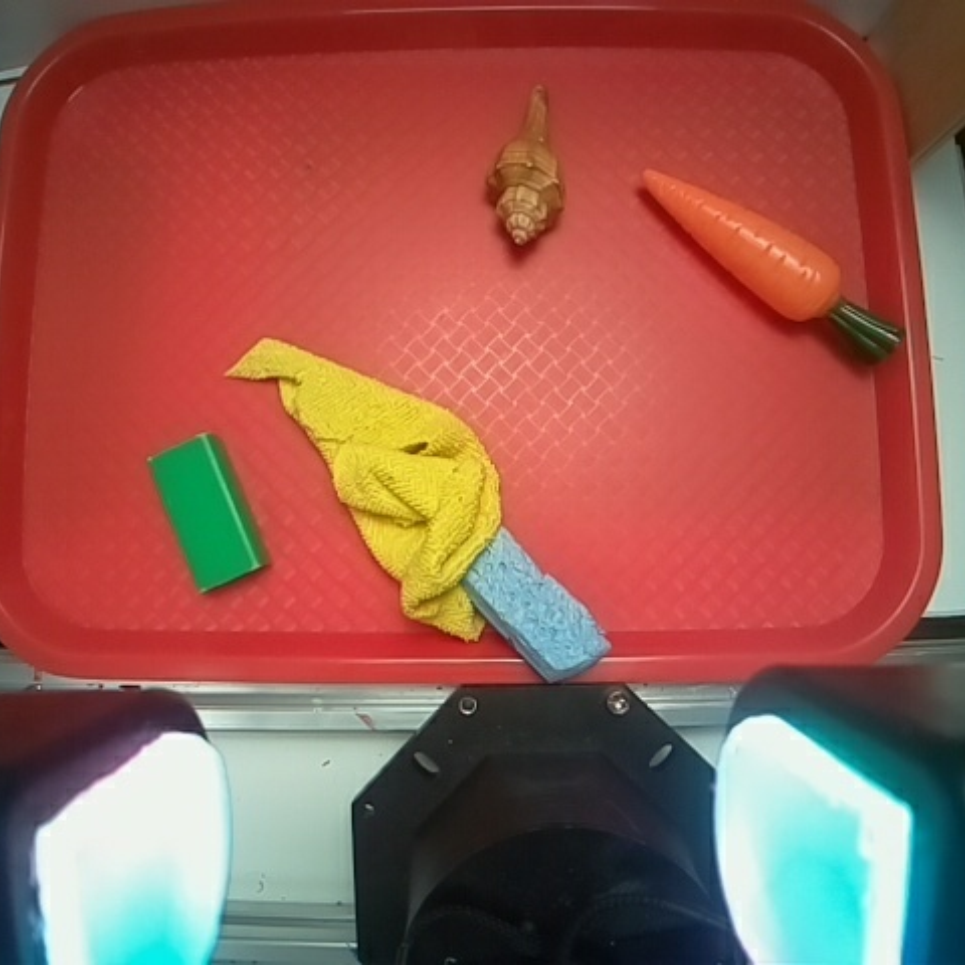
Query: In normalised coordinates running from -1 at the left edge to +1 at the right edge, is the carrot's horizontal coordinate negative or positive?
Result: positive
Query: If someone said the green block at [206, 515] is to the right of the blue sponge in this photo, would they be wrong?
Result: yes
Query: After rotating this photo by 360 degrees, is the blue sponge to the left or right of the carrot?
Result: left
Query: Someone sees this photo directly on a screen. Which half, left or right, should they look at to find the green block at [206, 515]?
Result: left
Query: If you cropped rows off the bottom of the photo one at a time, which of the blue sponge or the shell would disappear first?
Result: the blue sponge
